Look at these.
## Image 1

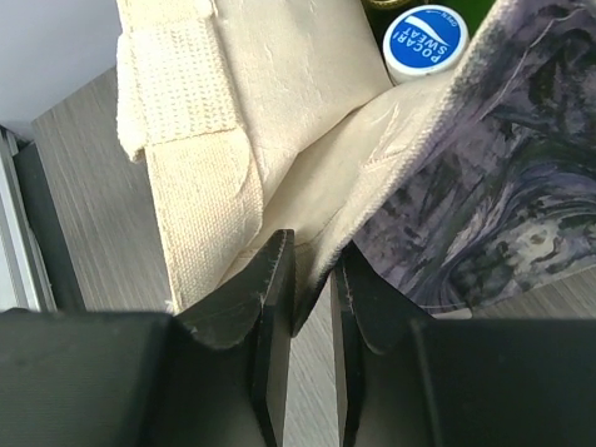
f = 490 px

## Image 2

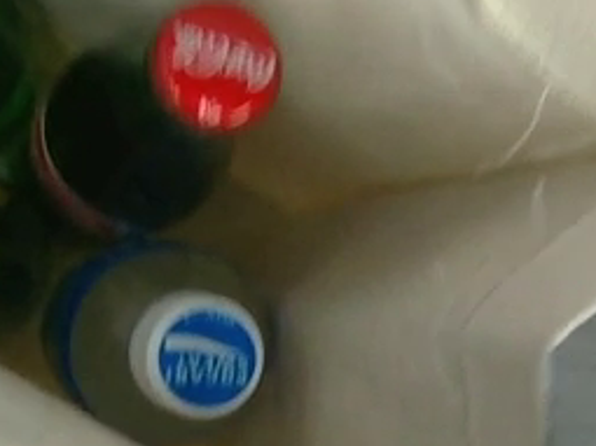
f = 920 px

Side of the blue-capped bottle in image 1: right.
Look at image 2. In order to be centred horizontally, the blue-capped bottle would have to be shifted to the right.
